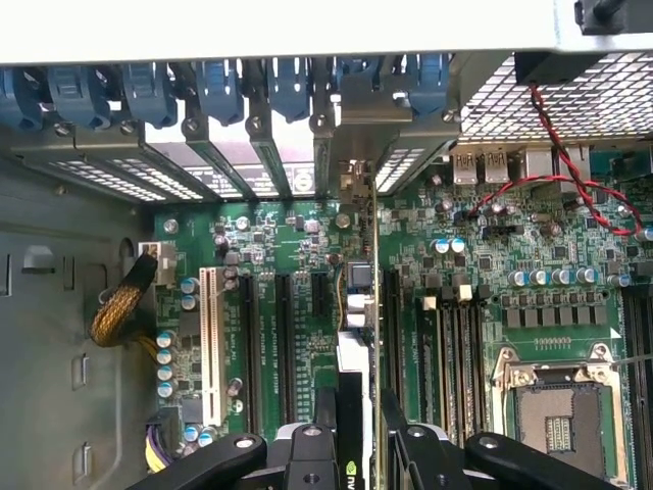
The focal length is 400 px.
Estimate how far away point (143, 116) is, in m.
0.118
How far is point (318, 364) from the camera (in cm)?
23.2
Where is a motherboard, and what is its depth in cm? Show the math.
Pixel: (511, 306)
Endpoints: (156, 297), (640, 334)
Span in the image = sqrt((640 - 156)^2 + (334 - 297)^2) = 485 px
Physical span: about 28.5 cm
Depth = focal length * physical span / span in the image = 400 * 28.5 / 485 = 23.5 cm
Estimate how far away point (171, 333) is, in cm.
23.0
